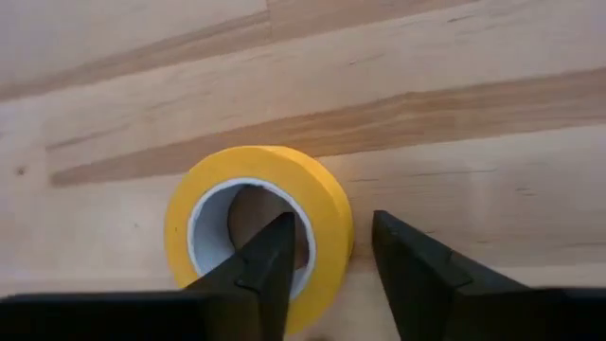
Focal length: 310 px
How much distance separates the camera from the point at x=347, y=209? 100 mm
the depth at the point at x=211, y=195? 91 mm
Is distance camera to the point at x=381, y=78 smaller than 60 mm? No
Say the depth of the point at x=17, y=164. 139 mm
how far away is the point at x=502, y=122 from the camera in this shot 92 mm
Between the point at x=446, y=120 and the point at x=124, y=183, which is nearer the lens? The point at x=446, y=120
